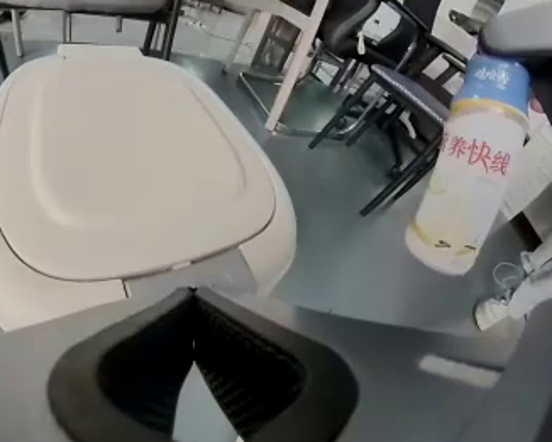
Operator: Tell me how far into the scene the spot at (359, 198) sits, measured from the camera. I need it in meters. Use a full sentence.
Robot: Seen from the camera, the spot at (359, 198) lies at a depth of 1.066 meters.
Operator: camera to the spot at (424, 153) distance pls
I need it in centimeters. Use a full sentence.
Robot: The distance from the camera to the spot at (424, 153) is 77.0 centimeters.
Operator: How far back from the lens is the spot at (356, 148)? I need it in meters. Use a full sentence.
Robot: From the viewpoint of this photo, the spot at (356, 148) is 1.352 meters away.
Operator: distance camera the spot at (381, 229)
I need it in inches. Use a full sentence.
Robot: The range from the camera to the spot at (381, 229) is 40.0 inches.
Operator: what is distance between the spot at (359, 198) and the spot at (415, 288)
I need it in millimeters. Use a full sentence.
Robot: The actual distance between the spot at (359, 198) and the spot at (415, 288) is close to 388 millimeters.
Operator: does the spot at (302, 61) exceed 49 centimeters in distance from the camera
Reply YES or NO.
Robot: YES
